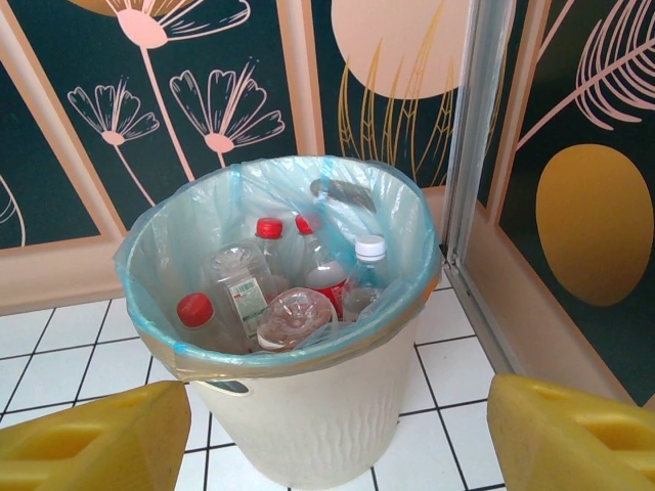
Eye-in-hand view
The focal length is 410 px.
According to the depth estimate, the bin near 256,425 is 329 mm from the camera.
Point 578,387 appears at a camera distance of 483 mm.
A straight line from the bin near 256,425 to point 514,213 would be 454 mm long.
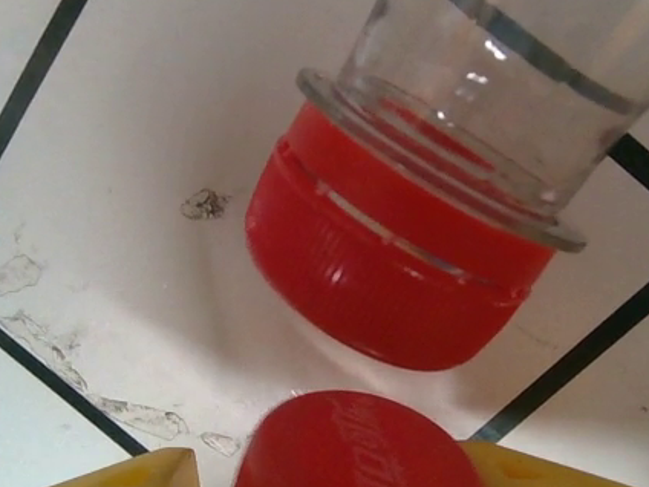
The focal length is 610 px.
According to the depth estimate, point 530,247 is 56 mm from the camera.
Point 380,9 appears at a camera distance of 89 mm.
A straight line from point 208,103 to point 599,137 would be 59 mm long.
